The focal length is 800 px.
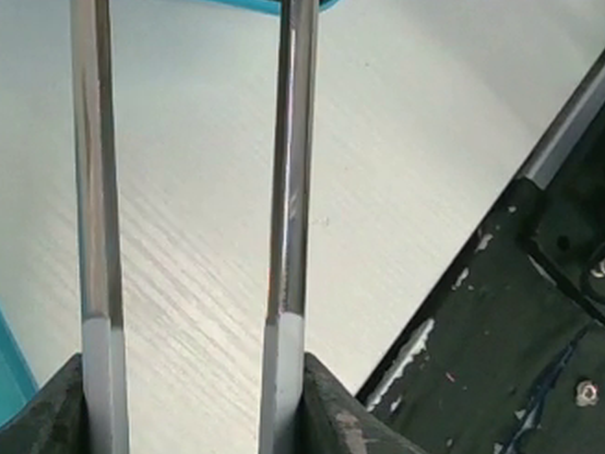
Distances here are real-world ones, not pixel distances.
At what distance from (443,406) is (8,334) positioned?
0.17 metres

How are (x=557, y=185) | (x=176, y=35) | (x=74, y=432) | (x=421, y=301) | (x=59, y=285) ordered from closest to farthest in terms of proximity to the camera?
(x=74, y=432)
(x=59, y=285)
(x=176, y=35)
(x=421, y=301)
(x=557, y=185)

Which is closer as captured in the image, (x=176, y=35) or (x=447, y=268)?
(x=176, y=35)

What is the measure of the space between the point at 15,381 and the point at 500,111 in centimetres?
22.8

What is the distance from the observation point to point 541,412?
1.123 ft

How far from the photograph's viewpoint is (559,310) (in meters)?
0.35

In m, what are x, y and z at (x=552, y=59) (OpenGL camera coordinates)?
(0.108, 0.073, -0.370)

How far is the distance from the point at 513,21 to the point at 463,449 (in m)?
0.18

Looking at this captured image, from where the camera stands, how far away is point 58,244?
0.886 ft

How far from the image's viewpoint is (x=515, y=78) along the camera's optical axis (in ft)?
1.18

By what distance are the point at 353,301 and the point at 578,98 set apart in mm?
146

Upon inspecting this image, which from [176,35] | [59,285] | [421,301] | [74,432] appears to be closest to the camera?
[74,432]

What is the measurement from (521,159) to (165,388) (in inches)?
7.22

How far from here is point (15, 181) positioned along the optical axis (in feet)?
0.87

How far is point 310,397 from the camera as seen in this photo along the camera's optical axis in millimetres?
117

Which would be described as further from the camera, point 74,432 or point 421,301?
point 421,301

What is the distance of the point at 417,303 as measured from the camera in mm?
328

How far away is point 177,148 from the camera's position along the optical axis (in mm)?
293

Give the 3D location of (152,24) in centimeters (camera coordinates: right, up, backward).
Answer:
(-5.6, 7.4, -29.3)

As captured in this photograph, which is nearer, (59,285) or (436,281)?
(59,285)

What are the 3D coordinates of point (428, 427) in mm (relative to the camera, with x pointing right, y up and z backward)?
(49, -80, -322)

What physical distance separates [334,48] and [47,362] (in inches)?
6.50

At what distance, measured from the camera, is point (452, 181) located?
342mm
